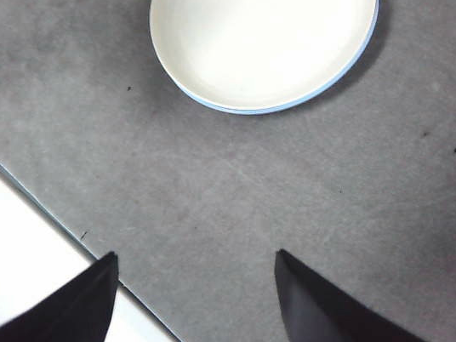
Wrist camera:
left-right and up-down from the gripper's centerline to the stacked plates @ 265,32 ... 2.6 in right; 2.5 in up.
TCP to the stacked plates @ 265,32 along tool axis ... 11.2 in.
